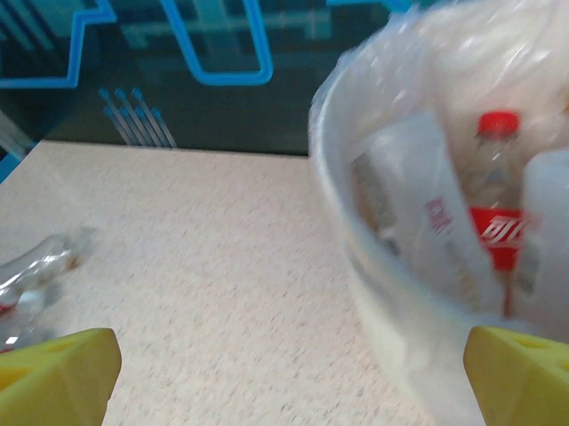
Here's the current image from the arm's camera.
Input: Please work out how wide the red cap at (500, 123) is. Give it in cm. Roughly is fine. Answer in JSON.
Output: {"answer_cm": 2}
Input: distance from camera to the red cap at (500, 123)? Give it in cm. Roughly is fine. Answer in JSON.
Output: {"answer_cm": 28}
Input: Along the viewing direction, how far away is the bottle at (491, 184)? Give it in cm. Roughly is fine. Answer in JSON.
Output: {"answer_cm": 28}
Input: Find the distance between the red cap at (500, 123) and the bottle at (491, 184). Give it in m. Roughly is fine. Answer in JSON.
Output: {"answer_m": 0.05}
